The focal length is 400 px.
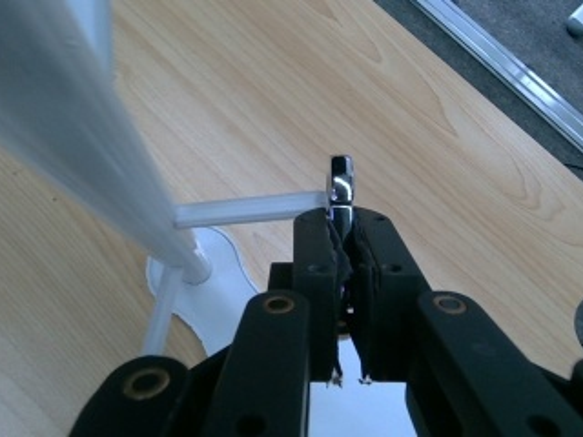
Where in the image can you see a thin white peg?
[248, 210]

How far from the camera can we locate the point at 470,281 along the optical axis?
27.4cm

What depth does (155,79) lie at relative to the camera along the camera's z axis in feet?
0.956

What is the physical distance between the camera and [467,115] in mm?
308

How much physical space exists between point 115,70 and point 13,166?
0.096 m

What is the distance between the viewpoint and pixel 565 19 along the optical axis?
1.114 meters

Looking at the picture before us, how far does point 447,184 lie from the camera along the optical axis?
29.1cm

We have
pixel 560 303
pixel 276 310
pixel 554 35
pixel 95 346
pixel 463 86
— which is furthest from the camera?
pixel 554 35

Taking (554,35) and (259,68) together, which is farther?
(554,35)

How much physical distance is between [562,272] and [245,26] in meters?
0.302

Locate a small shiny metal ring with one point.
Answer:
[339, 182]

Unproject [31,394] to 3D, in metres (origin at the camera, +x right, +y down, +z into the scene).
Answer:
(-0.151, 0.103, 0.235)

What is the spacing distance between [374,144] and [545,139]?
0.965m

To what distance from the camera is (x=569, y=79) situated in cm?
106.8

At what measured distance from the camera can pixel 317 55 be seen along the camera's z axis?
1.011 ft

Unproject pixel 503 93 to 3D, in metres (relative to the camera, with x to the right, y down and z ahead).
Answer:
(0.574, -0.338, 1.045)

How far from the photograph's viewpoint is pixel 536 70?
1.067m

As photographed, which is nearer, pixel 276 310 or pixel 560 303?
pixel 276 310
